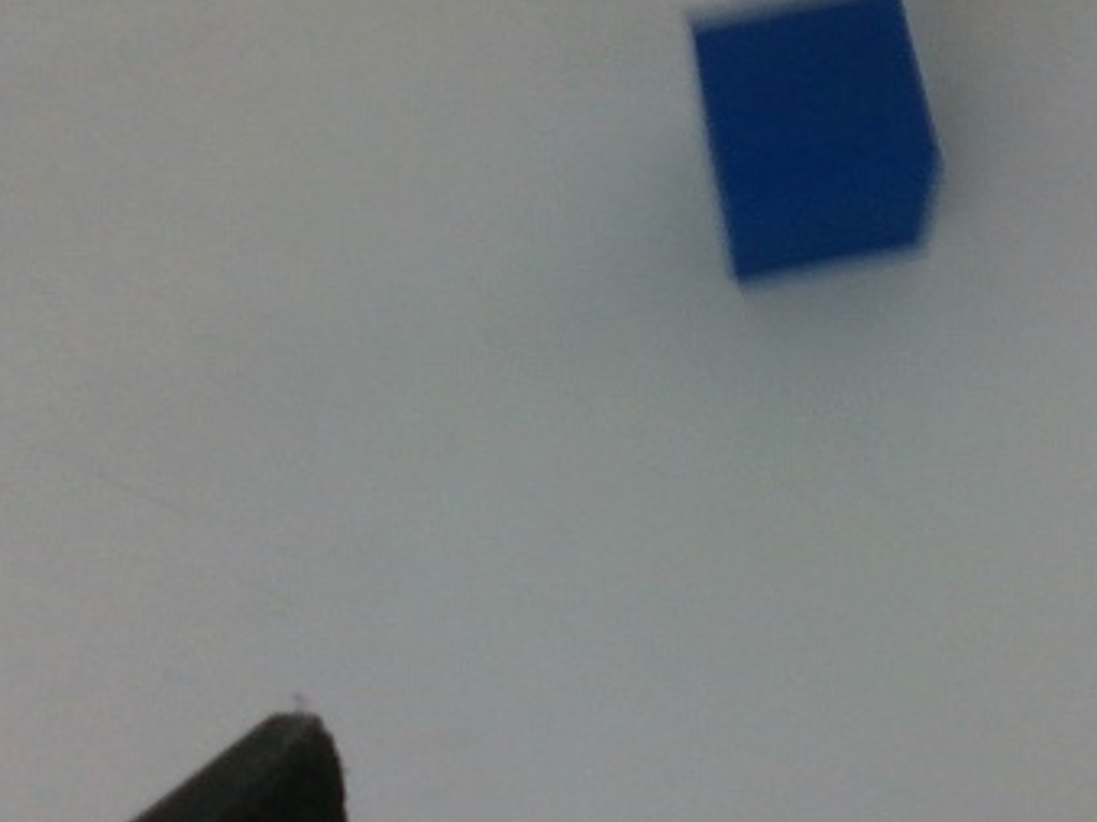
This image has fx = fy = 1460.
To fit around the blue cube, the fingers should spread 5cm.
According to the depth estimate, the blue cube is 33cm from the camera.
